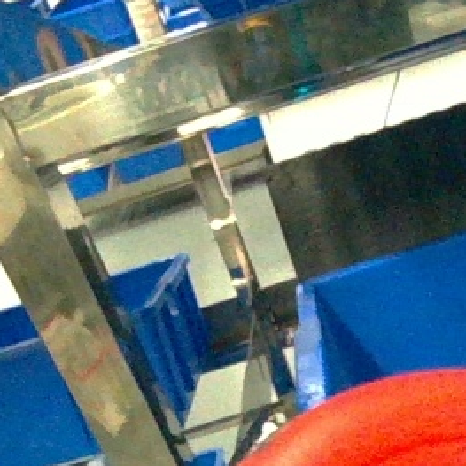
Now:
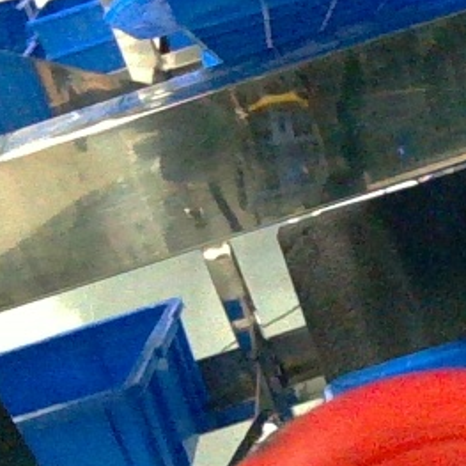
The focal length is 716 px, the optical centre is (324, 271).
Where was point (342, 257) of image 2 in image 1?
[312, 187]
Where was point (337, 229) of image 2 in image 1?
[307, 166]
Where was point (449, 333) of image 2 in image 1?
[394, 247]
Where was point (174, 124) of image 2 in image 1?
[195, 45]
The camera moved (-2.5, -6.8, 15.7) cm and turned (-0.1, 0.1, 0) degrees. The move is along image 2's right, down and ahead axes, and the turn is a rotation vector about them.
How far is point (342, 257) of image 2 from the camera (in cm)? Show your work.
Match in image 1: (312, 187)
Lens distortion: small
With the camera's turn undone = (312, 187) rotated by (0.1, -0.1, 0) degrees = (311, 186)
Disparity in y = 186 - 257 = -71 px
Pixels from centre = 186 - 271 = -85 px
Depth = (focal length * move down - pixels from centre * move ahead) / disparity = (716 * (-6.8) - (-85) * 15.7) / (-71) = (-4868.8 - (-1334.5)) / (-71) = -3534.3 / (-71) = 49.8 cm
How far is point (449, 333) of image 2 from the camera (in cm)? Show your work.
Match in image 1: (394, 247)
Lens distortion: small
With the camera's turn undone = (394, 247) rotated by (0.1, -0.1, 0) degrees = (393, 246)
Disparity in y = 246 - 333 = -87 px
Pixels from centre = 246 - 271 = -25 px
Depth = (focal length * move down - pixels from centre * move ahead) / disparity = (716 * (-6.8) - (-25) * 15.7) / (-87) = (-4868.8 - (-392.5)) / (-87) = -4476.3 / (-87) = 51.5 cm
